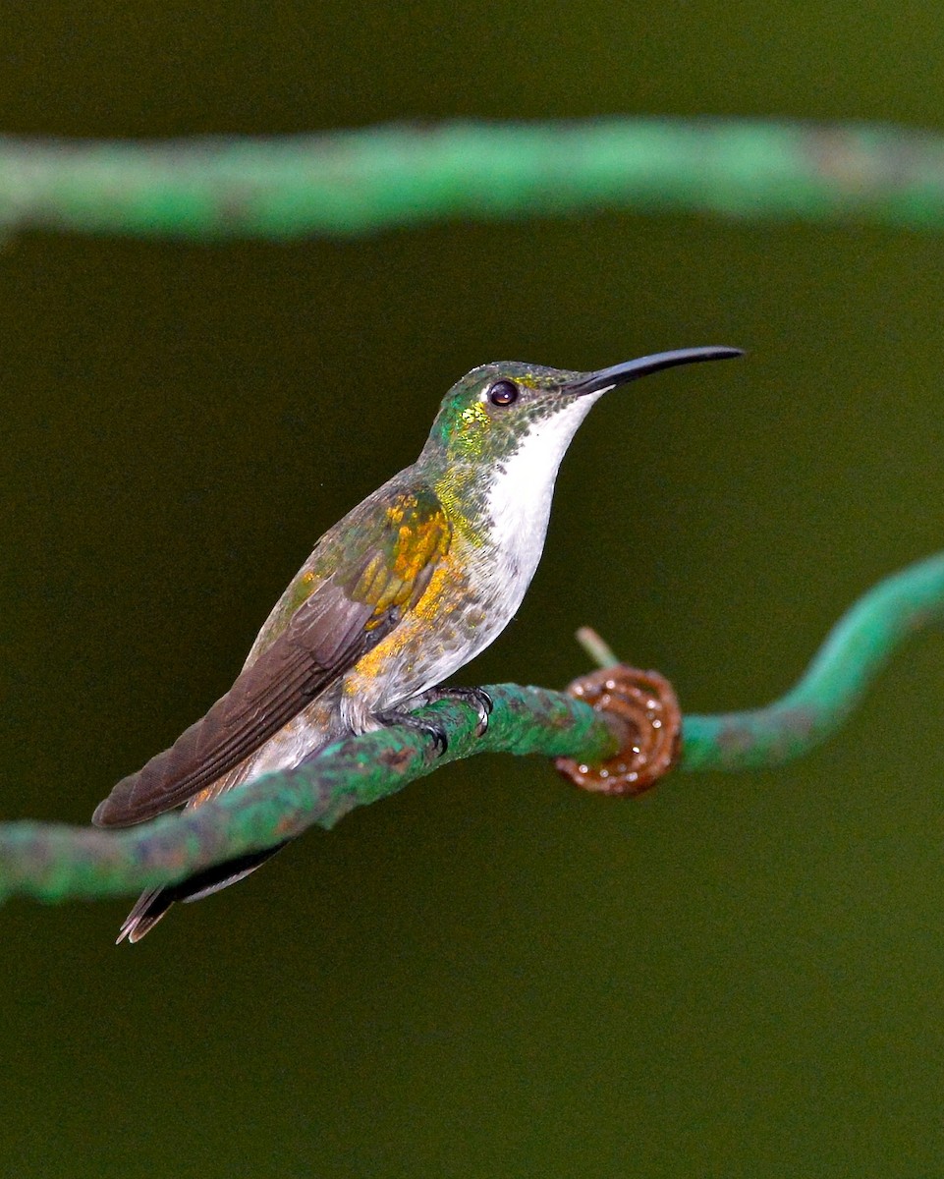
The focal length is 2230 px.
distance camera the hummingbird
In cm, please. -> Approx. 25.2 cm.
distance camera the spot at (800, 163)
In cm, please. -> Approx. 16.3 cm.
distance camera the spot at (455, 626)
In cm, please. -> Approx. 25.4 cm.
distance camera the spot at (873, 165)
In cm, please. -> Approx. 16.3 cm.
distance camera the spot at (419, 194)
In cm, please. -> Approx. 16.6 cm.
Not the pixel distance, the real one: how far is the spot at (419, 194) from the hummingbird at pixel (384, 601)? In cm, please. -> Approx. 9.2 cm.
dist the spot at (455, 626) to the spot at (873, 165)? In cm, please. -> Approx. 10.2 cm.
